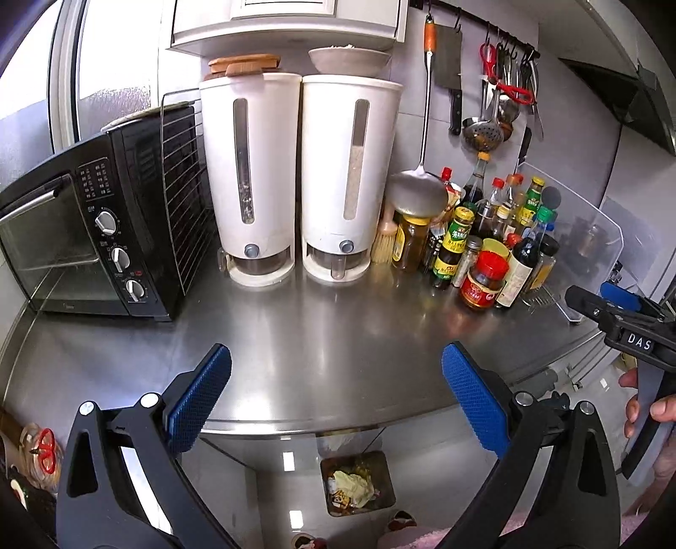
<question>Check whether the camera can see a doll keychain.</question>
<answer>No.</answer>
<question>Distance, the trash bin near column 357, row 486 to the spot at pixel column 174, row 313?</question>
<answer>27.8 inches.</answer>
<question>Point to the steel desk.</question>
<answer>column 330, row 338</answer>
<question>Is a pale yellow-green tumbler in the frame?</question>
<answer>No.</answer>
